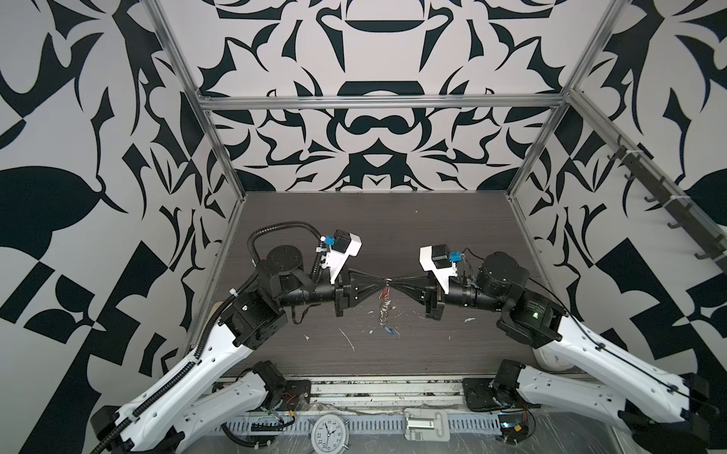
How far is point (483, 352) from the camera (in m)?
0.824
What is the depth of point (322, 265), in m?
0.511
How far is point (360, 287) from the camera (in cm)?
56.5
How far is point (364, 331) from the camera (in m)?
0.862
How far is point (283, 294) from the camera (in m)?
0.471
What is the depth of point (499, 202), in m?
1.225
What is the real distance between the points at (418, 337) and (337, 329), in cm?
24.3
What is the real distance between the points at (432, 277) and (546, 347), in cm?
20.9
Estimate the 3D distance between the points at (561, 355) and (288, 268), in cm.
46.3
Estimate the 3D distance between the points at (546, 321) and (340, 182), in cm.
93.5
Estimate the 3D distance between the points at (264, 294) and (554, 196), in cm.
101.0
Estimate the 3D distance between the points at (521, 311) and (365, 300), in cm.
27.0
